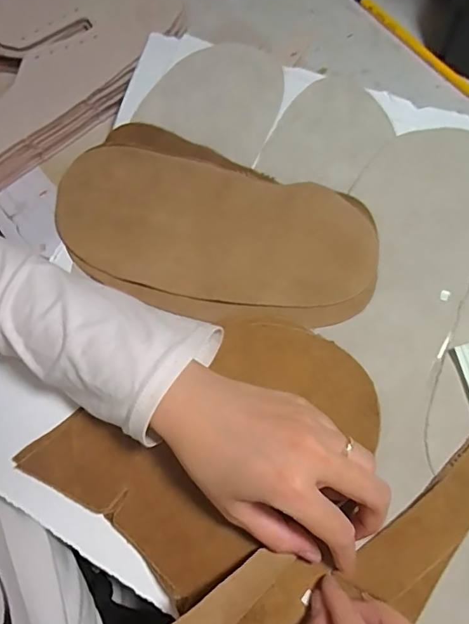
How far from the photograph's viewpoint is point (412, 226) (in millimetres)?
347

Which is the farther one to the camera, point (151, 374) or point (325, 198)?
point (325, 198)

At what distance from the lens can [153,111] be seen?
1.254ft

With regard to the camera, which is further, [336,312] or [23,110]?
[23,110]

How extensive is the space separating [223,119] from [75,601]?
14.05 inches

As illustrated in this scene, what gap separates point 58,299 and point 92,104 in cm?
20.9

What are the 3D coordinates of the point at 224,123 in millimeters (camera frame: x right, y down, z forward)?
(-8, -151, 371)

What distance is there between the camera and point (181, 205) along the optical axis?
0.362 metres

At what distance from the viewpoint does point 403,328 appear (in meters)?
0.326

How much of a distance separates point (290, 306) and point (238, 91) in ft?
0.601

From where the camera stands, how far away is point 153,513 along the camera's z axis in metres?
0.287

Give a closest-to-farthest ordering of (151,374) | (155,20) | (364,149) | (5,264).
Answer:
(151,374)
(5,264)
(364,149)
(155,20)

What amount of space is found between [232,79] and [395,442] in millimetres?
303

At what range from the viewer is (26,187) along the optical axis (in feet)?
1.300

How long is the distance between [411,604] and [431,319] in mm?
176

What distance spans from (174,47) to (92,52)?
0.079 meters

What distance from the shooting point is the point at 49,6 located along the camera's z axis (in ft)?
1.438

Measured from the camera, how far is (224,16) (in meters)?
0.455

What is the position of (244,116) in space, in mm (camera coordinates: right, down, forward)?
(8, -157, 371)

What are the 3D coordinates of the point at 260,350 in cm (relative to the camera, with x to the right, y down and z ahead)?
(1.8, 2.7, 32.2)

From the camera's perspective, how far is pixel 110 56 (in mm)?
412

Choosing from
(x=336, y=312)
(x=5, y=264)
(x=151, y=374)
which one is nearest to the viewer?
(x=151, y=374)
